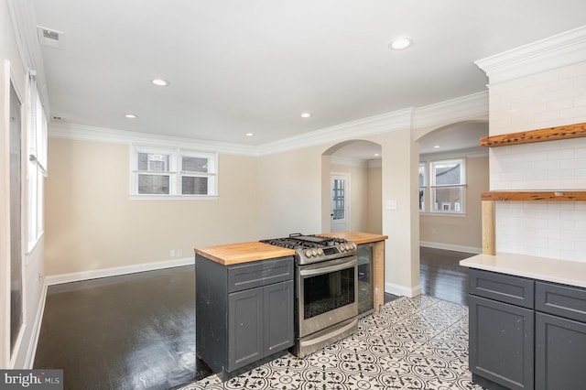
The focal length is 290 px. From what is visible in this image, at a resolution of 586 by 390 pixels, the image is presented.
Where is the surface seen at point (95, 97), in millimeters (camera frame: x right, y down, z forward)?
(-2431, -1201, 3605)

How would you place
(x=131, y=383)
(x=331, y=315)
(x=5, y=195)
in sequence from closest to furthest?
1. (x=5, y=195)
2. (x=131, y=383)
3. (x=331, y=315)

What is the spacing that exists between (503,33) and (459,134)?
3.57m

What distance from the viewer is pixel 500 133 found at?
2689 mm

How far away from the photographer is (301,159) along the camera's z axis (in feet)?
19.2

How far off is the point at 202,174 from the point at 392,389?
213 inches

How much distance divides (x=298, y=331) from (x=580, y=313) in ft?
6.40

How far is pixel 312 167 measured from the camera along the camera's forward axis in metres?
5.59

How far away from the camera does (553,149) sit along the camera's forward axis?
241cm

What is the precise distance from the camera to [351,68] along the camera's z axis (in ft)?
9.20

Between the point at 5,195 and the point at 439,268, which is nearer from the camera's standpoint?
the point at 5,195

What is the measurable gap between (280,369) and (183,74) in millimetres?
2885

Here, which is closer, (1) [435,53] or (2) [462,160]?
(1) [435,53]

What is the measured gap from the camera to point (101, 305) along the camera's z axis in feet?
12.7

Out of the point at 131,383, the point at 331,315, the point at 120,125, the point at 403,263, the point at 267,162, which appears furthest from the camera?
the point at 267,162

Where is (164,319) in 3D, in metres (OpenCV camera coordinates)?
(-1.51, 1.46, 3.44)

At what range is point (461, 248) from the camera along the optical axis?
294 inches

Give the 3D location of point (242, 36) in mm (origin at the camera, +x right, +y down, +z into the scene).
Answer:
(-389, -1215, 2238)

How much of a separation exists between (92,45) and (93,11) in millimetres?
524

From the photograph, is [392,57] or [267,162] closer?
[392,57]

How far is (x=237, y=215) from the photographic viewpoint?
689 centimetres

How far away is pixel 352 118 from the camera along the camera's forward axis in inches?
180

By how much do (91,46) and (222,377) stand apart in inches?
113
